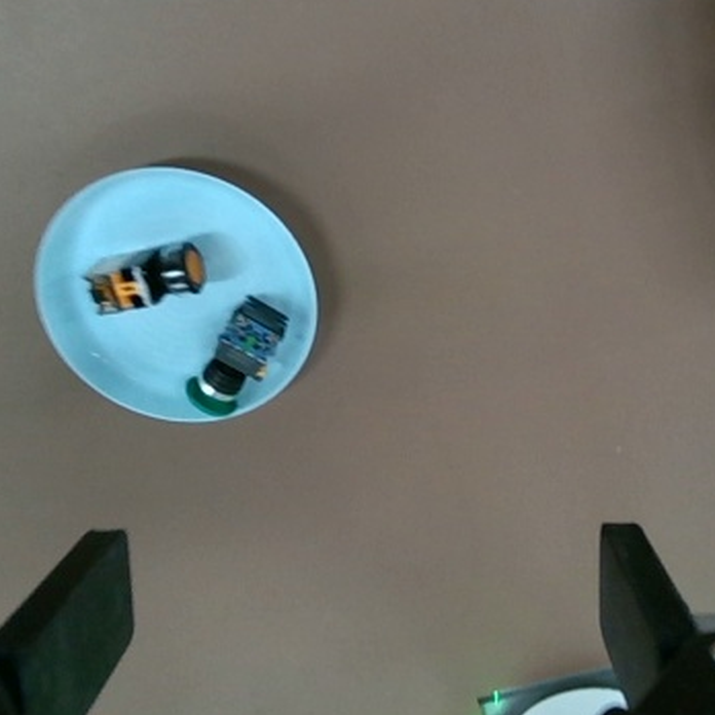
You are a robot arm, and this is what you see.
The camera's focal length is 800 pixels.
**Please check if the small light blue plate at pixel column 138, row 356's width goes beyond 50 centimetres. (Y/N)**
N

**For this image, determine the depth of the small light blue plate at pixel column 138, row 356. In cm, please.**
55.9

